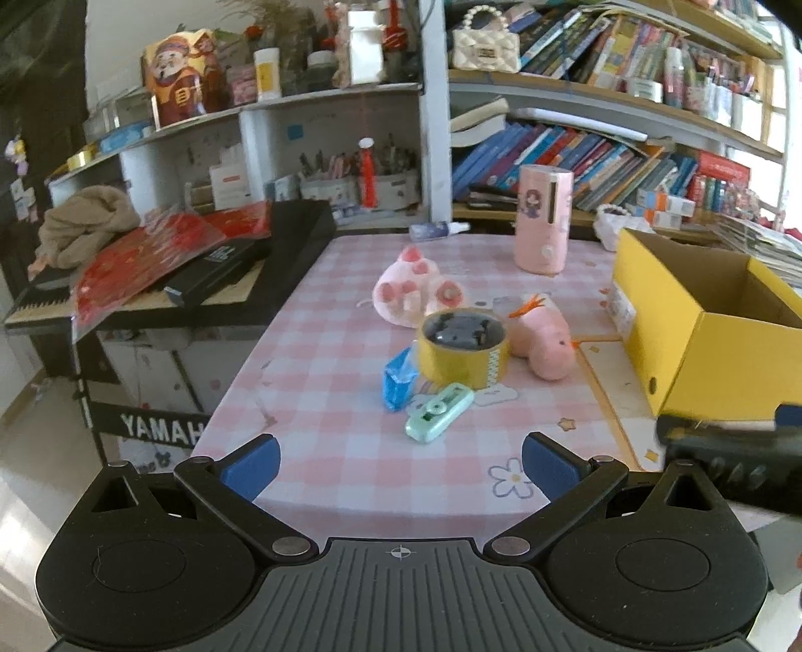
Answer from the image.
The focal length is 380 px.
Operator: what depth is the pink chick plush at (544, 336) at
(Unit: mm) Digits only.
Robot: 334
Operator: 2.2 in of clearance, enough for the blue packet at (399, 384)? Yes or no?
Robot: Yes.
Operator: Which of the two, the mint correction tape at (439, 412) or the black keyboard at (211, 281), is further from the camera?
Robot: black keyboard
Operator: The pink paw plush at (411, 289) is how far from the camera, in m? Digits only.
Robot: 0.390
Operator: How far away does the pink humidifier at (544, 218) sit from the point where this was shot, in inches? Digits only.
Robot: 19.4
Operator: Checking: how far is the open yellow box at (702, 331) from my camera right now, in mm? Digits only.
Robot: 228
